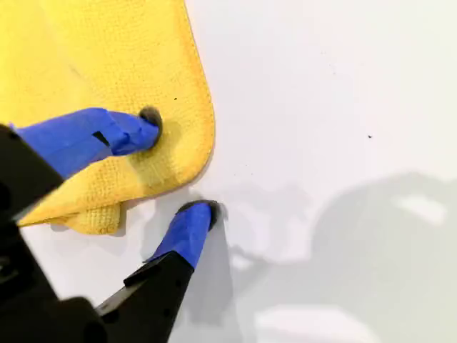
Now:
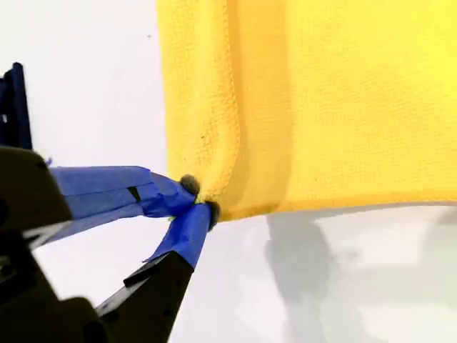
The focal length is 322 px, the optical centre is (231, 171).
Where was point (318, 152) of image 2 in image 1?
out of view
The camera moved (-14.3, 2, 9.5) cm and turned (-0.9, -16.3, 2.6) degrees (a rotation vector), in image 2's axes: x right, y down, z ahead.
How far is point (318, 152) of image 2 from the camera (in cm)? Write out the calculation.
Same point in image 1: out of view, so can't triangulate
Estimated depth ≈ 15.3 cm
